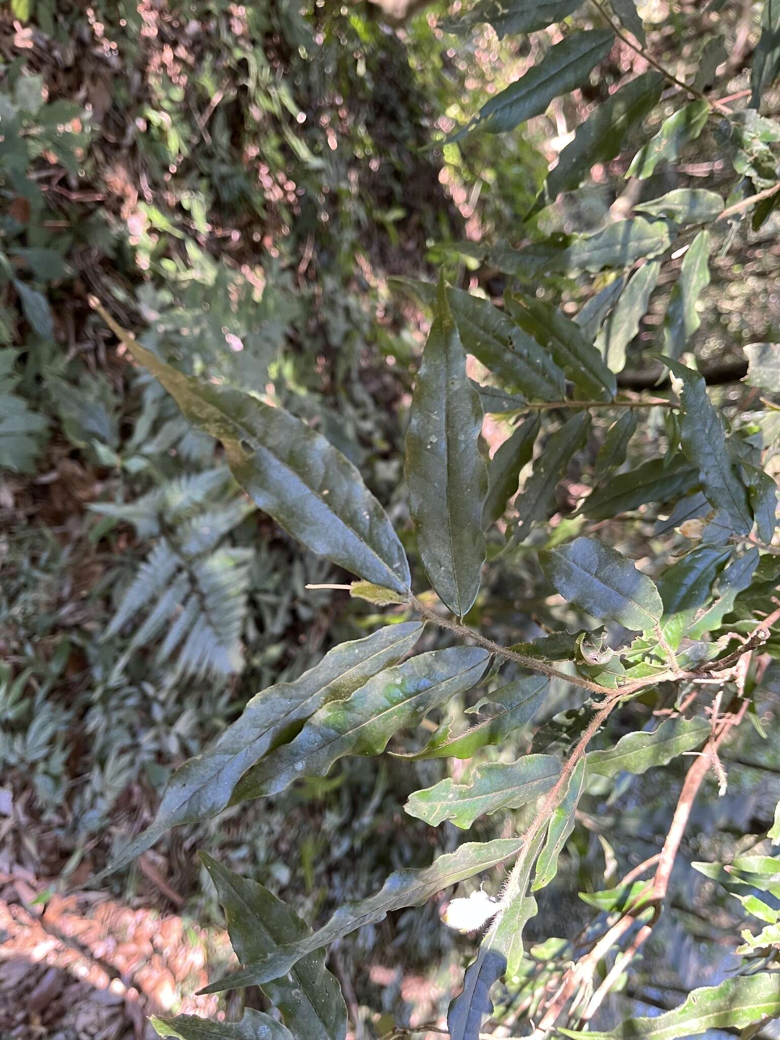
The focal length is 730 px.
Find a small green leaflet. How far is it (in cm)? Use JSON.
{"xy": [446, 466], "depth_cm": 19.9}
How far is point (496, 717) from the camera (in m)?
0.206
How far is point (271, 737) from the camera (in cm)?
19.3
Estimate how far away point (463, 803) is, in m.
0.197
